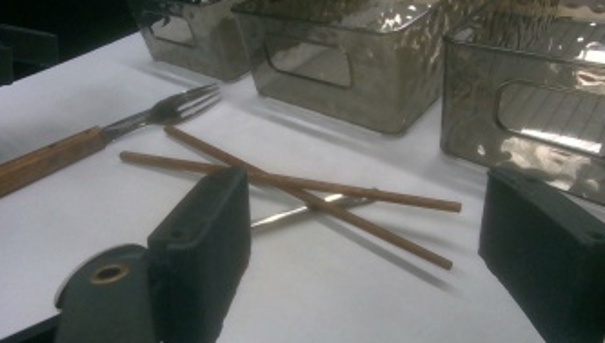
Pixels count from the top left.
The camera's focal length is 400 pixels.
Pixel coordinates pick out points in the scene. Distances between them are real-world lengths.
The spot at pixel [226, 106] from the spot at pixel [262, 278], distance? -> 19.2 cm.
The spot at pixel [329, 64] from the spot at pixel [291, 95], distance? -> 5.9 cm.
The spot at pixel [442, 135] from the spot at pixel [591, 240], distance? -> 18.4 cm.
depth check: the spot at pixel [442, 135] vs the spot at pixel [291, 95], which is farther -> The spot at pixel [291, 95].
What depth does the camera see the spot at pixel [329, 64] at? -> 27.1 cm.
What's the camera depth reading for the spot at pixel [591, 240]? -> 6.4 cm.
how far away is the spot at pixel [226, 106] from the camera in this shot -> 35.2 cm.
Could you check if the spot at pixel [182, 68] is closer to the camera than 30 cm? (Y/N) -> N.
